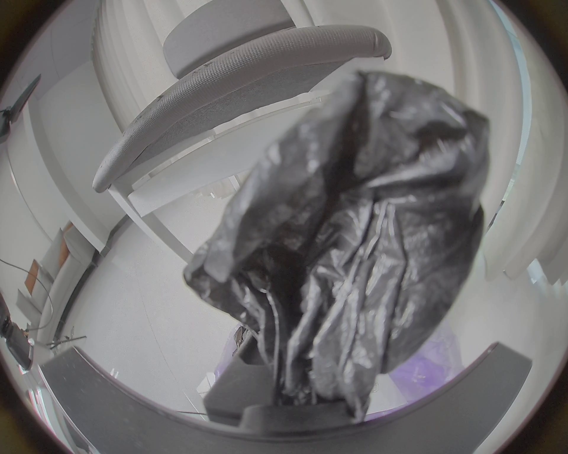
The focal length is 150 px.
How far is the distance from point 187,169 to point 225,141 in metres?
0.050

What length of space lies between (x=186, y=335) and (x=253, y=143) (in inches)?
23.54

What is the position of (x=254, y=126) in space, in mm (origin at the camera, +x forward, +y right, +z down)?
(103, -23, -78)

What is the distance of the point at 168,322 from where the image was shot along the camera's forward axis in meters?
0.433

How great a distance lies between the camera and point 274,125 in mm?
104

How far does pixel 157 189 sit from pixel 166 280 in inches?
26.88

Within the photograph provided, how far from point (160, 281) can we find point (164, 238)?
1.972 feet

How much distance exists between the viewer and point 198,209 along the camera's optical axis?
3.359 feet

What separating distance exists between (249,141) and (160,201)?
0.450 feet

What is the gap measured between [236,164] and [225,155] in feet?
0.044

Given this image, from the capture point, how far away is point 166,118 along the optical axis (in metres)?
0.081

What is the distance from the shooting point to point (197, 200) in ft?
3.817

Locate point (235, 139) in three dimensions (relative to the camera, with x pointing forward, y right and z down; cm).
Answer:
(11.1, -3.9, -7.1)

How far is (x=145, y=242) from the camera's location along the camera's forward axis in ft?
3.066

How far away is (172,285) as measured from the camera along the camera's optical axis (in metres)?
0.564

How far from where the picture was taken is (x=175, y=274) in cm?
61.2

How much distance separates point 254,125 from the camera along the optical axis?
0.103 m

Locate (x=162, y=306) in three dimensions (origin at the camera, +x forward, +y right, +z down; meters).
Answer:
(0.495, -0.513, 0.330)
